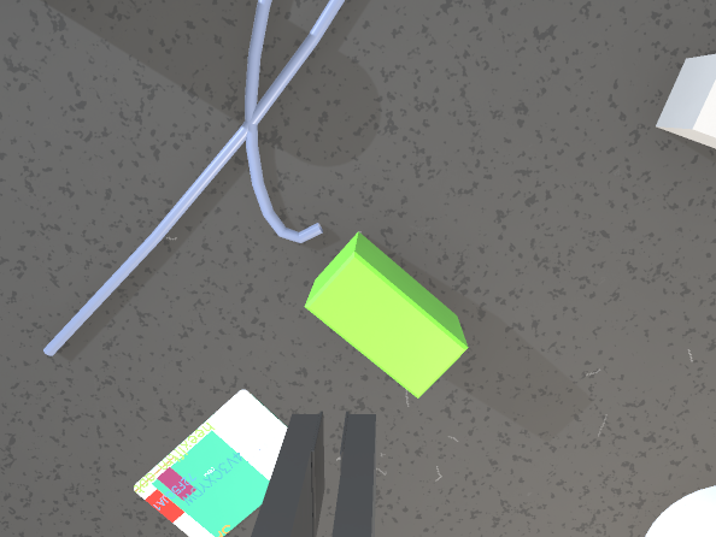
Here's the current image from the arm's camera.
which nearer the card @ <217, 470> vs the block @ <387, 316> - the block
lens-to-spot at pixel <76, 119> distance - 25.5 cm
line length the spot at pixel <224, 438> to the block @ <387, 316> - 12.4 cm
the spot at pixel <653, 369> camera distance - 27.6 cm
